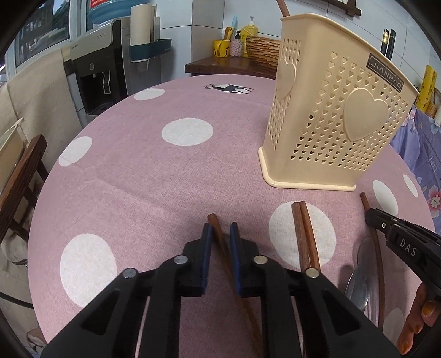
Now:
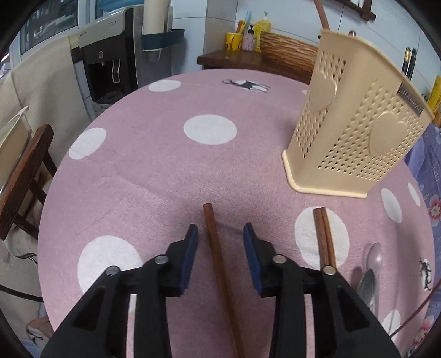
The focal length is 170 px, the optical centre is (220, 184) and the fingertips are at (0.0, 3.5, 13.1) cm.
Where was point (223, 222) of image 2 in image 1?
[191, 218]
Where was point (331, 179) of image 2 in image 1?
[309, 170]
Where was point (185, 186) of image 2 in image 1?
[157, 186]
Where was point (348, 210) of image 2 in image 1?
[334, 204]
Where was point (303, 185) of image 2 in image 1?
[279, 179]
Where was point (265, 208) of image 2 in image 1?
[237, 204]
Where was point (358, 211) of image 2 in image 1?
[346, 204]
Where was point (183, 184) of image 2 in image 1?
[156, 184]
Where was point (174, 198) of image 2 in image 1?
[146, 197]
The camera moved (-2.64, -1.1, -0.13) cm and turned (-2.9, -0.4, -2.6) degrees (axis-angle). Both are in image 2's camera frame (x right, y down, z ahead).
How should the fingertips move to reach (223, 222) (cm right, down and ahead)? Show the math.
In image 1: (191, 218)
Lens distortion: small
With the camera's turn undone = (191, 218) rotated by (2.9, 0.4, 2.6) degrees = (191, 208)
Disparity in x = 191 − 223 = -32 px
Pixels from centre = 191 − 220 = -29 px
Depth = (focal length × move right − pixels from centre × move ahead) ÷ disparity = (170 × (-2.64) − (-29) × (-0.13)) ÷ (-32) = (-448.8 − 3.77) ÷ (-32) = -452.57 ÷ (-32) = 14.1 cm
Right of the camera = (x − centre x) × depth ÷ focal length = (223 − 220) × 14.1 ÷ 170 = 0.2 cm
Down from the camera = (y − centre y) × depth ÷ focal length = (222 − 184) × 14.1 ÷ 170 = 3.2 cm
From the fingertips = (right, down, depth) − fingertips = (0.2, 3.2, 14.1) − (0.0, 3.5, 13.1) = (0.2, -0.3, 1.0) cm
Between the fingers? maybe
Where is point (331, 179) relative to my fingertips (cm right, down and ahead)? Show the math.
In image 1: (309, 170)
Lens distortion: too large to triangulate
Depth by eye ≈ 14.7 cm
Right of the camera ≈ 11.3 cm
Down from the camera ≈ -0.6 cm
From the fingertips = (right, down, depth) − fingertips = (11.3, -0.6, 14.7) − (0.0, 3.5, 13.1) = (11.3, -4.1, 1.6) cm
Between the fingers? no
